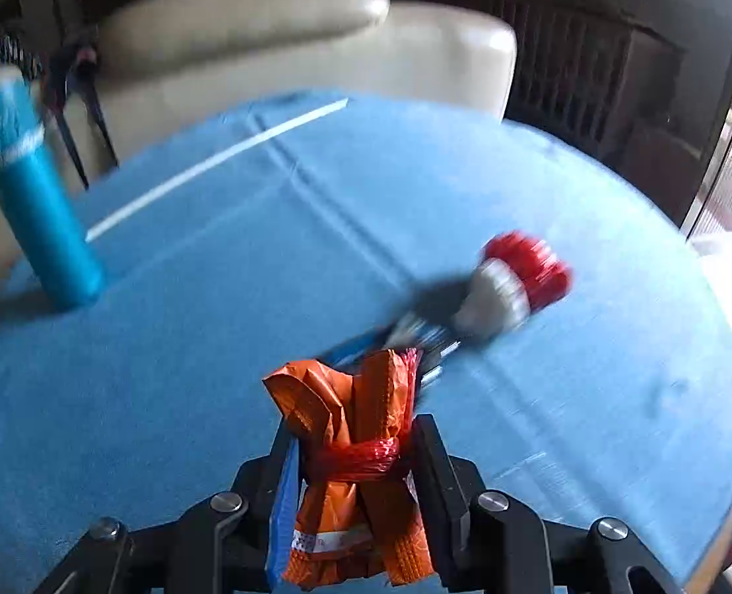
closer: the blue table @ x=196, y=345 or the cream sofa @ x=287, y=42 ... the blue table
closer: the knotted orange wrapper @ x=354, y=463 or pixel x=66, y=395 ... the knotted orange wrapper @ x=354, y=463
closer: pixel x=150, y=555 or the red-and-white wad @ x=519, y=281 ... pixel x=150, y=555
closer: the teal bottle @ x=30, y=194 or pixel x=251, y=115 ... the teal bottle @ x=30, y=194
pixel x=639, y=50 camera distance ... 120 cm
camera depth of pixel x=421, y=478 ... 9 cm
